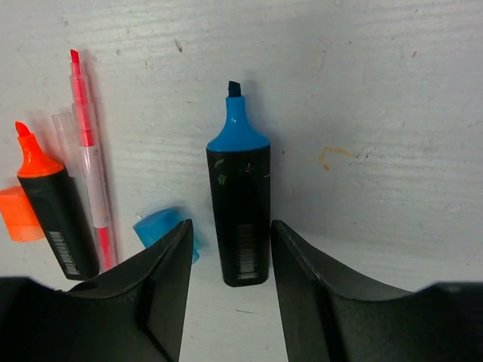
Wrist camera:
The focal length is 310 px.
Taking rightward in the camera view as positive, is the sideways position of the highlighter located at column 53, row 202 minus that of the gripper negative or positive?
negative

Suppose the thin pen located at column 91, row 171 gets flicked horizontally so it leaves the picture as soon as possible. Does it go right or left?
left

If you cut the photo vertically between the loose cap located at column 17, row 213 and the thin pen located at column 91, row 171, would the thin pen located at column 91, row 171 be on the right-hand piece?
yes

Panning which way, left or right, would bring the highlighter located at column 53, row 202 through the centre of the view before it exits?
left

In the camera's view, which way, left or right, should the loose cap located at column 17, row 213 be pushed to move it toward the gripper?
right

